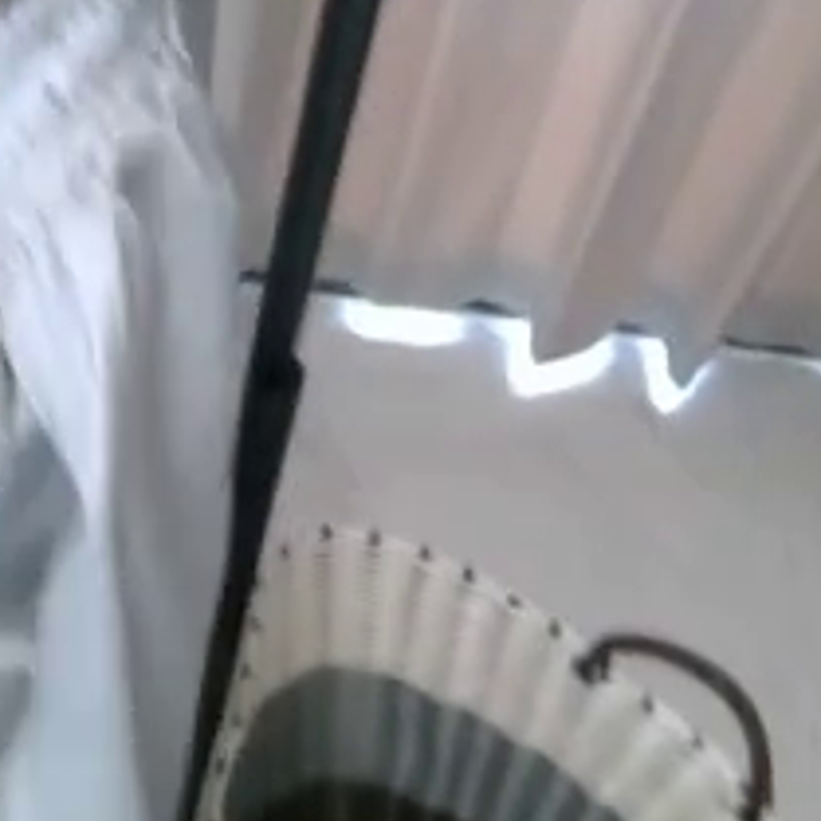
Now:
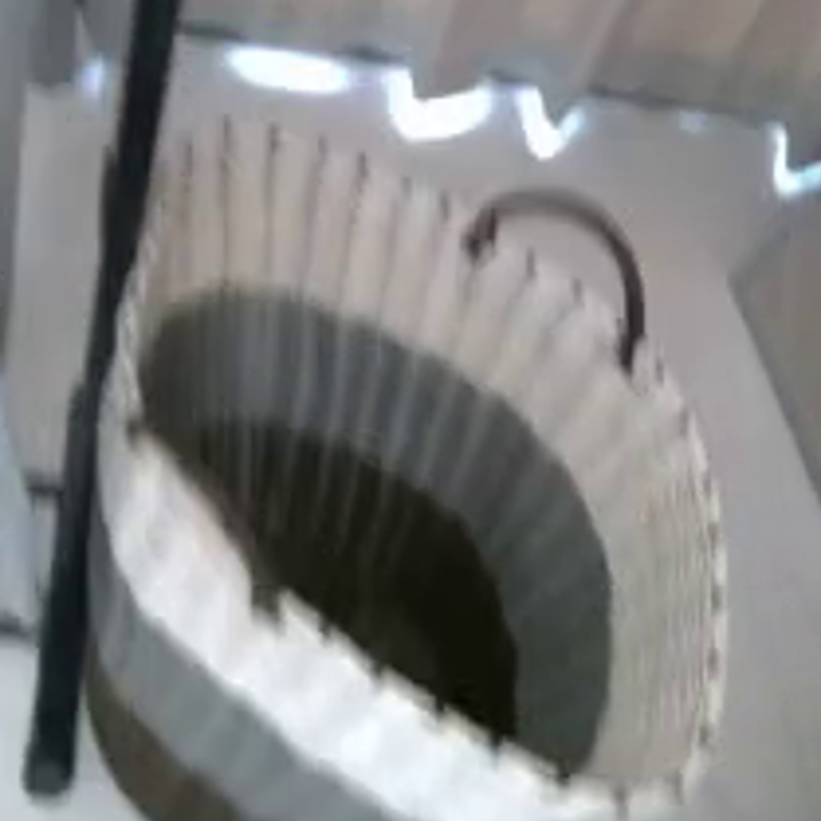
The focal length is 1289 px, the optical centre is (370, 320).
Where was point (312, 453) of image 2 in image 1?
[413, 812]
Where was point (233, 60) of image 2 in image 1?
[346, 316]
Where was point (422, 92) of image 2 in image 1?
[540, 353]
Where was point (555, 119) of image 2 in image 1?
[680, 378]
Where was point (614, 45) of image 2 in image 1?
[746, 298]
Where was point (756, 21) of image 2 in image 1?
out of view
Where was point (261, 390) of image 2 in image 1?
[358, 751]
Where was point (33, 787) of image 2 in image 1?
out of view
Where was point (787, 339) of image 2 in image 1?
out of view
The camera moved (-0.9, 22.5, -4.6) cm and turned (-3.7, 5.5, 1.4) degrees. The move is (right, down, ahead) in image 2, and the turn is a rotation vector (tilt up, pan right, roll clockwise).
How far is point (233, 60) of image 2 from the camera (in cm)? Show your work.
Match in image 1: (346, 316)
Lens distortion: small
Corrected for the turn = (346, 316) rotated by (3.7, -5.5, -1.4) degrees = (220, 234)
Shift in y = 234 - 60 = 174 px
Pixels from centre = 234 - 320 = -86 px
Depth = (focal length * move down - pixels from centre * move ahead) / shift = (1289 * 22.5 - (-86) * (-4.6)) / 174 = (29002.5 - 395.6) / 174 = 28606.9 / 174 = 164.4 cm
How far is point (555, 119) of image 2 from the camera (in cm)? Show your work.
Match in image 1: (680, 378)
Lens distortion: small
Corrected for the turn = (680, 378) rotated by (3.7, -5.5, -1.4) degrees = (552, 288)
Shift in y = 288 - 119 = 169 px
Pixels from centre = 288 - 320 = -32 px
Depth = (focal length * move down - pixels from centre * move ahead) / shift = (1289 * 22.5 - (-32) * (-4.6)) / 169 = (29002.5 - 147.2) / 169 = 28855.3 / 169 = 170.7 cm
